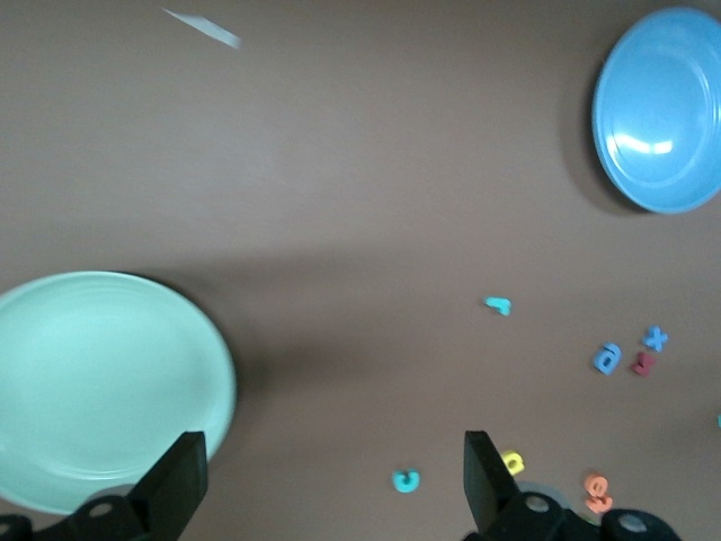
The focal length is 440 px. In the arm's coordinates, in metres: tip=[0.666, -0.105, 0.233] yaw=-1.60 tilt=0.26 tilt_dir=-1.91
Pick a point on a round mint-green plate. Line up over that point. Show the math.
Round mint-green plate: at (116, 366)
Going straight down, the gripper lands at: (286, 302)
Offset right in the picture ≈ -0.143 m
Offset up in the picture ≈ -0.043 m
Picture right, in the arm's axes = (cos(yaw), sin(yaw)) = (cos(-1.60), sin(-1.60)) = (-0.029, -1.000)
Picture up, in the arm's axes = (-sin(yaw), cos(yaw)) = (1.000, -0.029)
Move = offset right * picture right + offset up * picture up = -0.143 * (-0.029, -1.000) + (-0.043) * (1.000, -0.029) = (-0.039, 0.144) m
Goal = tip + move = (0.666, -0.105) + (-0.039, 0.144) = (0.627, 0.039) m
Distance to move = sqrt((-0.039)^2 + 0.144^2) = 0.149 m
Lined up before the move (within 0.02 m)? 0.149 >= 0.02, so no
